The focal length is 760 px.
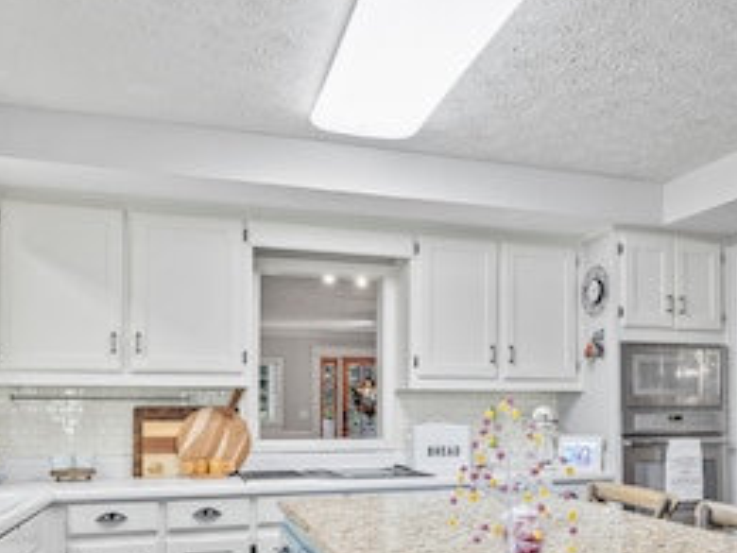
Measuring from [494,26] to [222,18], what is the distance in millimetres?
859

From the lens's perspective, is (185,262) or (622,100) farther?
(185,262)

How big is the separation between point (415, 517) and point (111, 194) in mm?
2284

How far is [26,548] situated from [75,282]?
1316mm

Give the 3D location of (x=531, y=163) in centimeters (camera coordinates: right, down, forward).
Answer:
(82, -54, 378)

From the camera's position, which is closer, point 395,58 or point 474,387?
point 395,58

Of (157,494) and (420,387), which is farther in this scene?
(420,387)

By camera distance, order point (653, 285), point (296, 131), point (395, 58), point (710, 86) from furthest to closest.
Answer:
point (653, 285), point (296, 131), point (710, 86), point (395, 58)

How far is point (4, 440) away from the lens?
148 inches

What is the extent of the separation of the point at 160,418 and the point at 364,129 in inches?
77.4

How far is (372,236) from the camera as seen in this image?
4.11m

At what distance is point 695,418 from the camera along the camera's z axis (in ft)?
13.2

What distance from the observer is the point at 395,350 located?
170 inches

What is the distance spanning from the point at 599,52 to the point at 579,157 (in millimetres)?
1084

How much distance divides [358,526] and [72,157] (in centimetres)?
208

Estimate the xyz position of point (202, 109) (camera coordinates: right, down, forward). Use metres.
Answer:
(-0.64, -0.64, 3.24)

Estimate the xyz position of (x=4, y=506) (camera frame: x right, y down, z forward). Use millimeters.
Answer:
(-1282, 834, 2762)

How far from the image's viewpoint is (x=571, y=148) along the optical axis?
357 cm

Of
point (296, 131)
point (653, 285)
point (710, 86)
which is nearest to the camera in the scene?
point (710, 86)

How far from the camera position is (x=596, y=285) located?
4194 mm

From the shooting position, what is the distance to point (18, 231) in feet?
12.0

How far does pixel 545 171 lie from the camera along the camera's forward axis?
387 centimetres

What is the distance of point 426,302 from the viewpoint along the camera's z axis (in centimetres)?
411
